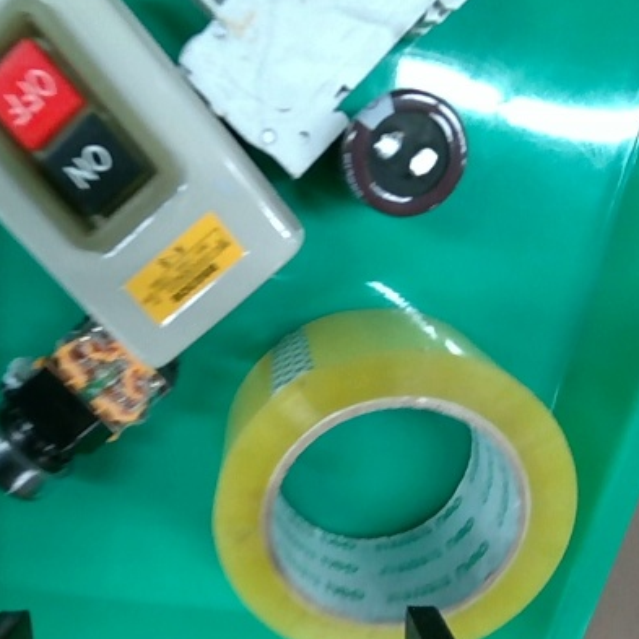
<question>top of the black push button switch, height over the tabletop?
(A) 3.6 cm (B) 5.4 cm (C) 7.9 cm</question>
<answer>B</answer>
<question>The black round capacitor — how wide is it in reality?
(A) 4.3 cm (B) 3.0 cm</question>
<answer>B</answer>
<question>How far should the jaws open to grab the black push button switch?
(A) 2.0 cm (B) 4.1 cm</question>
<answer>A</answer>
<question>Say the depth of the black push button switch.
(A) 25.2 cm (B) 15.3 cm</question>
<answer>B</answer>
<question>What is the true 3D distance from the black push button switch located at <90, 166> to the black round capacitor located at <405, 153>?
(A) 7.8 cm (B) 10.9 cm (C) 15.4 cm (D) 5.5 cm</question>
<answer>A</answer>
